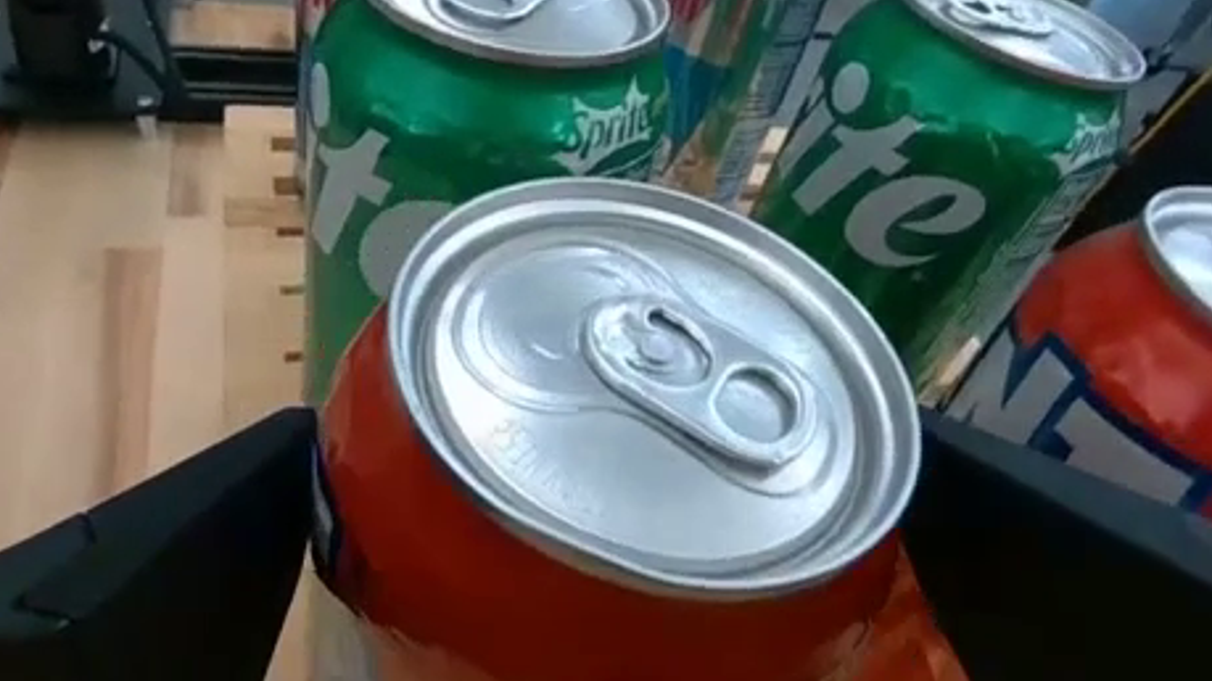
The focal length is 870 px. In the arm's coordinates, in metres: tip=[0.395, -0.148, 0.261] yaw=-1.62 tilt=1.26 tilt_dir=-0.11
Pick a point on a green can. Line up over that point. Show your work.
Green can: at (471, 101)
Spot straight below the gripper: (614, 437)
Offset right in the picture ~ -0.024 m
Offset up in the picture ~ 0.047 m
Picture right, in the arm's axes = (cos(yaw), sin(yaw)) = (cos(-1.62), sin(-1.62)) = (-0.049, -0.999)
Picture up, in the arm's axes = (-sin(yaw), cos(yaw)) = (0.999, -0.049)
Move = offset right * picture right + offset up * picture up = -0.024 * (-0.049, -0.999) + 0.047 * (0.999, -0.049) = (0.048, 0.022) m
Goal = tip + move = (0.395, -0.148) + (0.048, 0.022) = (0.443, -0.126) m
Distance to move = sqrt(0.048**2 + 0.022**2) = 0.053 m
Lined up before the move (within 0.02 m)? 0.053 >= 0.02, so no
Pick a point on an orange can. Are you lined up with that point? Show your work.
Orange can: at (613, 500)
Spot straight below the gripper: (614, 437)
Offset right in the picture ~ -0.008 m
Offset up in the picture ~ -0.026 m
Picture right, in the arm's axes = (cos(yaw), sin(yaw)) = (cos(-1.62), sin(-1.62)) = (-0.049, -0.999)
Picture up, in the arm's axes = (-sin(yaw), cos(yaw)) = (0.999, -0.049)
Move = offset right * picture right + offset up * picture up = -0.008 * (-0.049, -0.999) + (-0.026) * (0.999, -0.049) = (-0.026, 0.009) m
Goal = tip + move = (0.395, -0.148) + (-0.026, 0.009) = (0.369, -0.139) m
Distance to move = sqrt((-0.026)**2 + 0.009**2) = 0.028 m
Lined up (within 0.02 m)? 0.028 >= 0.02, so no
